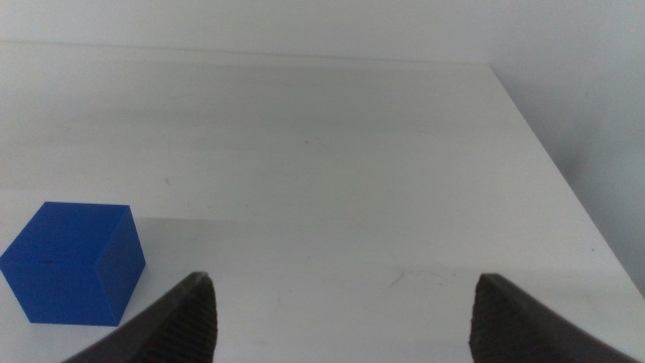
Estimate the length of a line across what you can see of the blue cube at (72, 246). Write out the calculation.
Real size ≈ 7.0 cm
Endpoints: (69, 323), (75, 202)
Apparent size = √((75 - 69)² + (323 - 202)²) = 121 px
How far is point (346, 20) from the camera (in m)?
0.590
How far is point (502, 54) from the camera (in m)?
0.611
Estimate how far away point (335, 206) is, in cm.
36.6
